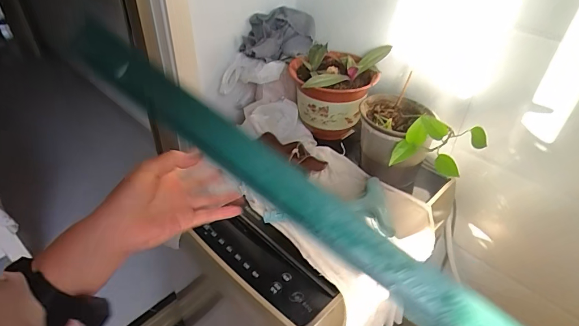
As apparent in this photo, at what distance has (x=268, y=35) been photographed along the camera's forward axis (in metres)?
1.011

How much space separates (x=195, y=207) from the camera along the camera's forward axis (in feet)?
1.513

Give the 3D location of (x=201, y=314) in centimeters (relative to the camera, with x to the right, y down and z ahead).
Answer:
(-36.8, 62.9, 151.1)

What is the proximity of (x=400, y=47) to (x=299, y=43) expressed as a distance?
335mm

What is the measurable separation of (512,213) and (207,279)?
115.7 centimetres

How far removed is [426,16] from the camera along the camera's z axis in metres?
1.041

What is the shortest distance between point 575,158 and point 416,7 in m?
0.545

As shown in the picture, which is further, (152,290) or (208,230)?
(152,290)

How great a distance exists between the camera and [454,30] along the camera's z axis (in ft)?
3.618

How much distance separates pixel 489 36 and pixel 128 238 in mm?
1180

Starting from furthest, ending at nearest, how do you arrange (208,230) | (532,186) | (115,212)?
1. (532,186)
2. (208,230)
3. (115,212)

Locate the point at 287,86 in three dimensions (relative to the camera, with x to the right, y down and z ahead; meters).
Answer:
(-0.006, -0.216, 1.031)

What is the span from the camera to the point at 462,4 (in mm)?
1024

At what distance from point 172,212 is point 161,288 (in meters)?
1.291

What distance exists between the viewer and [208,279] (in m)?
1.531

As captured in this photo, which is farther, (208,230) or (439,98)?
(439,98)

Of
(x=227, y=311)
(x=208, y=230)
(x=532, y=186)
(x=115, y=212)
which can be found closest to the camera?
(x=115, y=212)

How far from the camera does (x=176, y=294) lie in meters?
1.546

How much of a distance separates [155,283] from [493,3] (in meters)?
1.593

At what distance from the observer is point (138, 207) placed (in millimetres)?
396

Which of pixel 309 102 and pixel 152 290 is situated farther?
pixel 152 290

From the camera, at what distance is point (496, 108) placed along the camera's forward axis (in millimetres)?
840

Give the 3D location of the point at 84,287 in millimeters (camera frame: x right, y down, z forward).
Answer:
(-208, 127, 369)
